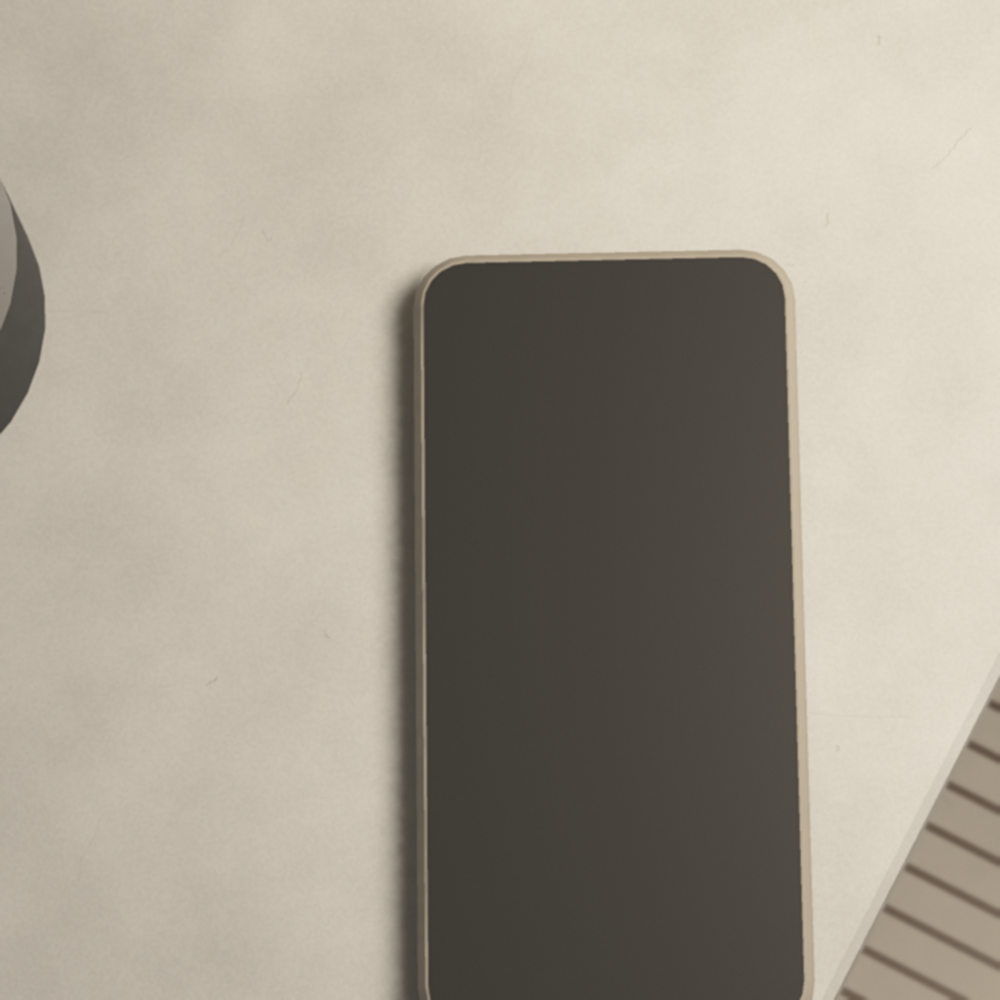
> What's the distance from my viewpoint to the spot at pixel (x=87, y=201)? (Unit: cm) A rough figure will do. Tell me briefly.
Around 86 cm.
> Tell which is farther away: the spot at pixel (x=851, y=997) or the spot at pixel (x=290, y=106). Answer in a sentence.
It would be the spot at pixel (x=851, y=997).
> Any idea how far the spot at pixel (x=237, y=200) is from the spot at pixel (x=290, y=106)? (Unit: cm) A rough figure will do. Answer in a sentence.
The distance is about 2 cm.
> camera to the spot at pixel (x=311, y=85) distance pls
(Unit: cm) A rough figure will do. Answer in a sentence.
It's roughly 86 cm from the lens.
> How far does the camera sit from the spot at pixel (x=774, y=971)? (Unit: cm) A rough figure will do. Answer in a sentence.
That's 81 cm.
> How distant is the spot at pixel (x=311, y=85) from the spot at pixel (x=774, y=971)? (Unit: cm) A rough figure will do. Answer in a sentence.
That's roughly 20 cm.
